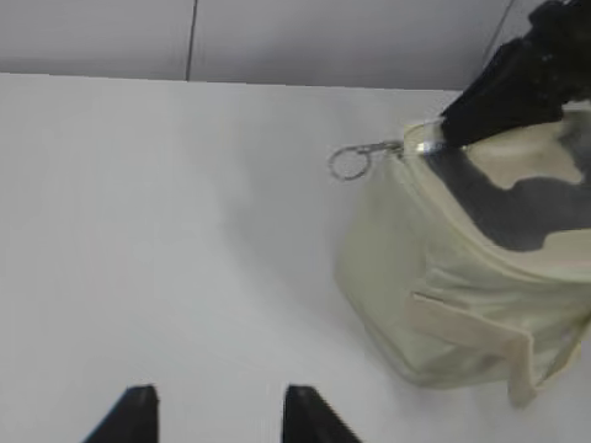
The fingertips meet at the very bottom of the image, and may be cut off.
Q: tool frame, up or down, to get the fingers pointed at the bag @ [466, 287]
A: down
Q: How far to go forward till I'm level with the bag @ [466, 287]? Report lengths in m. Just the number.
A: 0.237
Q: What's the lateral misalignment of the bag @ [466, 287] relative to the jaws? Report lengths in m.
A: right by 0.151
